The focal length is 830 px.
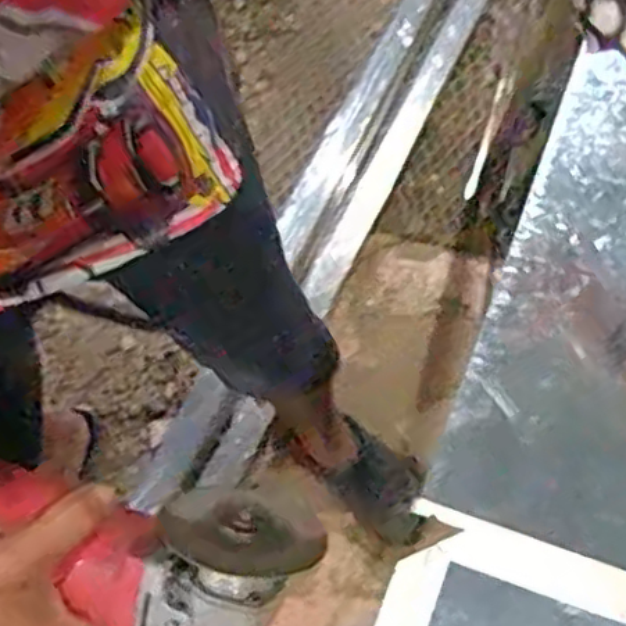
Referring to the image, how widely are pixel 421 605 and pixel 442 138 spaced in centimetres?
124.3

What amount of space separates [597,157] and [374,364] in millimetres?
849

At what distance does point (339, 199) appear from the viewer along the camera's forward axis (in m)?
1.50

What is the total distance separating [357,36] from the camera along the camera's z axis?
1.62 metres

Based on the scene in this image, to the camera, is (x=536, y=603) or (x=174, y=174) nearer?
(x=536, y=603)

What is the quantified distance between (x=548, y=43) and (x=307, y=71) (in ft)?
1.49

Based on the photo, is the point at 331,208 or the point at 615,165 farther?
the point at 331,208

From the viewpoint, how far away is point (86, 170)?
553 millimetres

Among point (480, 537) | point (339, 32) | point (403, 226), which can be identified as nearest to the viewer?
point (480, 537)

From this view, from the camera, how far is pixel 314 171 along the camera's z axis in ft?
4.95

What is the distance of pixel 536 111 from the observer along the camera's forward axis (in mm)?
1530

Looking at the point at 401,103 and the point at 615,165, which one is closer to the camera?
the point at 615,165

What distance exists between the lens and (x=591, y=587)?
0.40 meters

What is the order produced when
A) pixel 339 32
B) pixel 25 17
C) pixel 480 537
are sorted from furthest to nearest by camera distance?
pixel 339 32, pixel 480 537, pixel 25 17

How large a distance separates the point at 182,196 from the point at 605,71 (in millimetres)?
299

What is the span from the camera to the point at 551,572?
407 millimetres

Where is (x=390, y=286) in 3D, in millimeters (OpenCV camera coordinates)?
(129, -43, 1368)

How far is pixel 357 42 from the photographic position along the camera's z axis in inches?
63.56

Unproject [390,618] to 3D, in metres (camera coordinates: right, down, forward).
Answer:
(0.039, 0.152, 0.404)

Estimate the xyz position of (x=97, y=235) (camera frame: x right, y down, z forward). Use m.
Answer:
(-0.152, -0.055, 0.599)

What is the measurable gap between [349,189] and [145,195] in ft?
3.10

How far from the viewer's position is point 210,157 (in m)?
0.60

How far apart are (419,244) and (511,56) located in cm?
43.7
